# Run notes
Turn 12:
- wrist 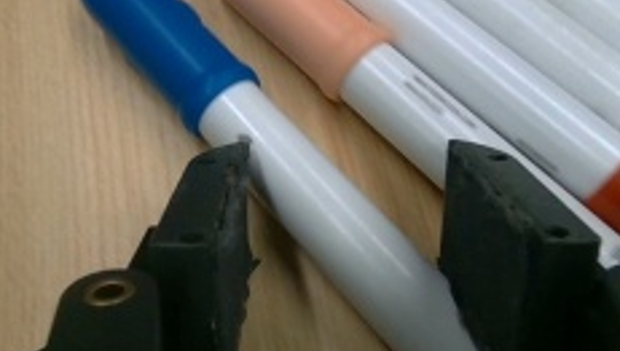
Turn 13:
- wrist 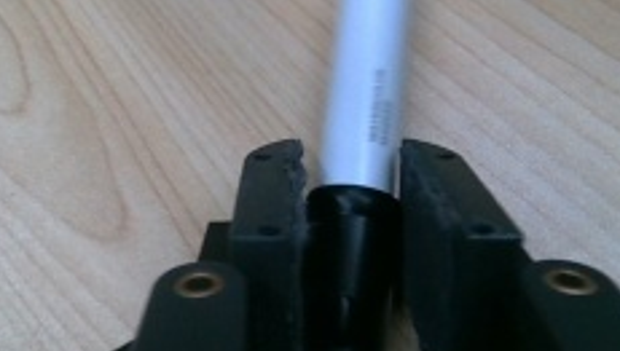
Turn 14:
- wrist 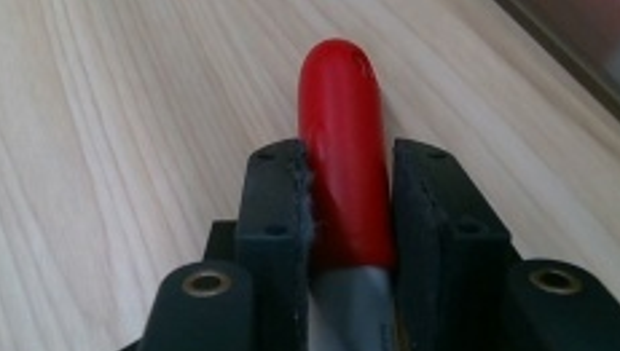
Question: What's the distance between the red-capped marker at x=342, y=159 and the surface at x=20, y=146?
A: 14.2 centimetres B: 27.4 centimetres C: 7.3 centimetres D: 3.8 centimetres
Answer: C

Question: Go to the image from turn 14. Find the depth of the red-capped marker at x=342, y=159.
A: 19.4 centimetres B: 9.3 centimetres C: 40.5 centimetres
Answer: B

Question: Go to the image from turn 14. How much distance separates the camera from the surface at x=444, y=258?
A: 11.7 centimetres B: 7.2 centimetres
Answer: B

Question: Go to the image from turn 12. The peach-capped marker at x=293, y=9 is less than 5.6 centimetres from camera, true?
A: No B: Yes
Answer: A

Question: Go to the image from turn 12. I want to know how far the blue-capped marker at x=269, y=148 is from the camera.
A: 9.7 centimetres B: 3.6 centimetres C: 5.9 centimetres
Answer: A

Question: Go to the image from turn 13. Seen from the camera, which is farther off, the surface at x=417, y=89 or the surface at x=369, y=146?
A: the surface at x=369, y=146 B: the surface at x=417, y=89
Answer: B

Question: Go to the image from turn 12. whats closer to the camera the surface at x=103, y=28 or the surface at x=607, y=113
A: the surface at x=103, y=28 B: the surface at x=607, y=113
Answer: B

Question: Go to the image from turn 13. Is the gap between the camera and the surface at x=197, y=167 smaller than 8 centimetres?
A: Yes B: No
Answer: B

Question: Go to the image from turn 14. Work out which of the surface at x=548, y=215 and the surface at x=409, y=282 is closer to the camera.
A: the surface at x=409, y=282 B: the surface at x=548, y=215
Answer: A

